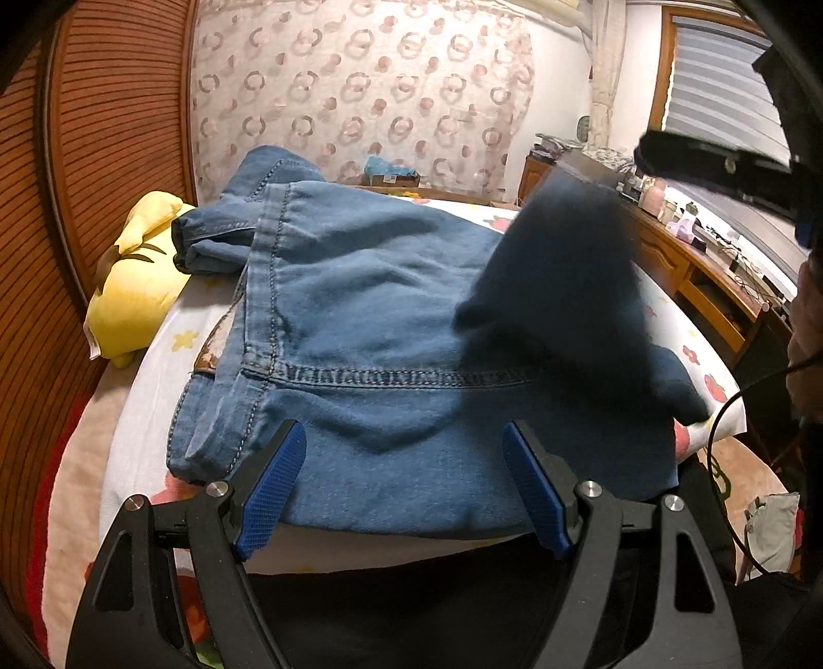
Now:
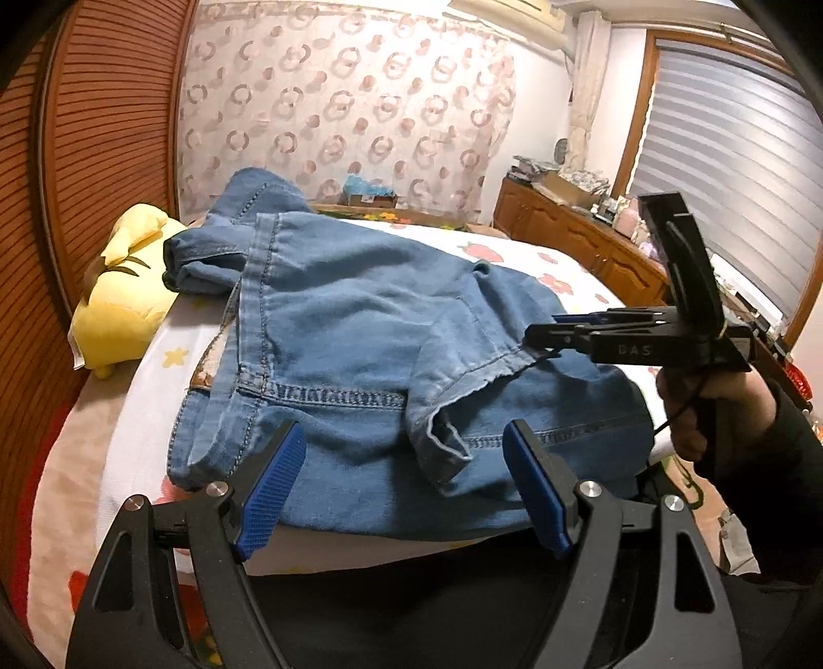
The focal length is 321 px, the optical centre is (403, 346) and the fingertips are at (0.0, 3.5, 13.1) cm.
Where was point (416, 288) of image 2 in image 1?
[443, 259]
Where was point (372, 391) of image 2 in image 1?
[394, 369]
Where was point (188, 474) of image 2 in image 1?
[188, 467]
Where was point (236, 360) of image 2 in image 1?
[242, 339]
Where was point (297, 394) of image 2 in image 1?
[309, 375]
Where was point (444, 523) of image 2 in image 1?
[471, 520]
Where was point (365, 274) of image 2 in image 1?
[386, 244]
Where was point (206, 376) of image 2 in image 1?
[210, 358]
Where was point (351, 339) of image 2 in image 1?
[370, 314]
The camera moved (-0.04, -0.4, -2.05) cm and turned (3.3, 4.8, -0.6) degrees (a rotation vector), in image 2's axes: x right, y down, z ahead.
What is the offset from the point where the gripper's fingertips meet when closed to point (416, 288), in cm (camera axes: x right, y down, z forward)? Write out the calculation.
Match in image 1: (443, 259)
Lens distortion: small
Corrected for the turn = (443, 259) rotated by (-3.3, -4.8, 0.6) degrees = (416, 279)
Disparity in y = 279 - 288 = -9 px, too small to triangulate
Estimated depth ≈ 26.3 cm
Right of the camera = (x - centre x) * depth / focal length = (416 - 403) * 26.3 / 321 = 1.1 cm
Down from the camera = (y - centre y) * depth / focal length = (288 - 346) * 26.3 / 321 = -4.8 cm
From the fingertips = (right, down, depth) - fingertips = (1.1, -4.8, 26.3) - (0.0, 3.5, 13.1) = (1.1, -8.3, 13.2) cm
Between the fingers? no
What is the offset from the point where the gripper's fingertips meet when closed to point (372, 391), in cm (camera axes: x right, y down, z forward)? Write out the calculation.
Match in image 1: (394, 369)
Lens distortion: small
Corrected for the turn = (394, 369) rotated by (-3.3, -4.8, 0.6) degrees = (366, 388)
Disparity in x = 366 - 372 = -6 px, too small to triangulate
Estimated depth ≈ 17.8 cm
Right of the camera = (x - centre x) * depth / focal length = (372 - 403) * 17.8 / 321 = -1.7 cm
Down from the camera = (y - centre y) * depth / focal length = (391 - 346) * 17.8 / 321 = 2.5 cm
From the fingertips = (right, down, depth) - fingertips = (-1.7, 2.5, 17.8) - (0.0, 3.5, 13.1) = (-1.7, -1.0, 4.7) cm
Between the fingers? no
